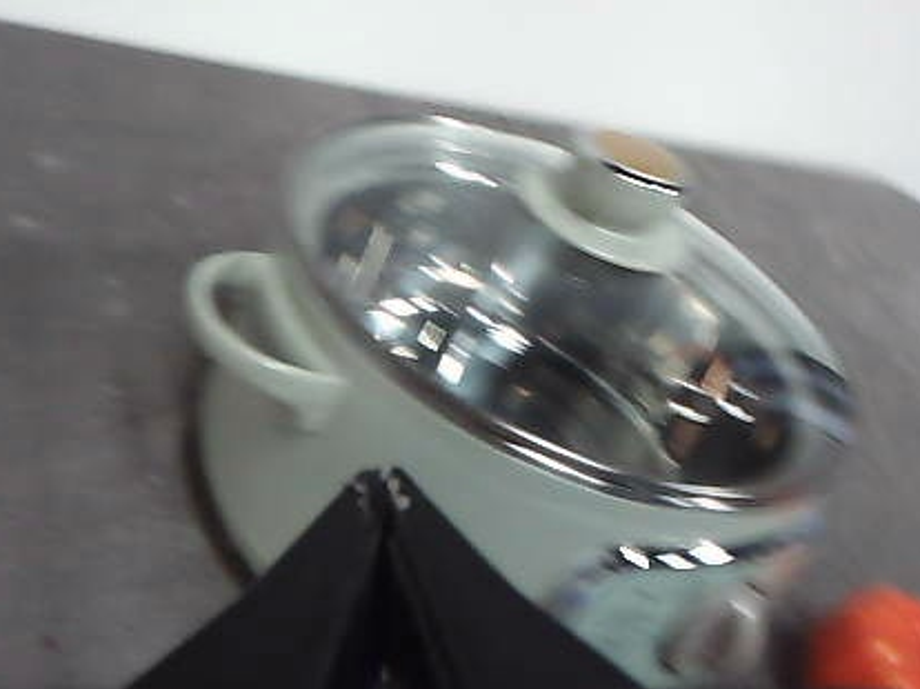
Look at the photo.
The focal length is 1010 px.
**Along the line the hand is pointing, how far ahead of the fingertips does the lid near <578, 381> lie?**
around 0.347 m

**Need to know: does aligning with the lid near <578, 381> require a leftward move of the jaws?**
nope

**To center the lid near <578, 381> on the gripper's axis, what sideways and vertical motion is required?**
right 0.100 m; down 0.145 m

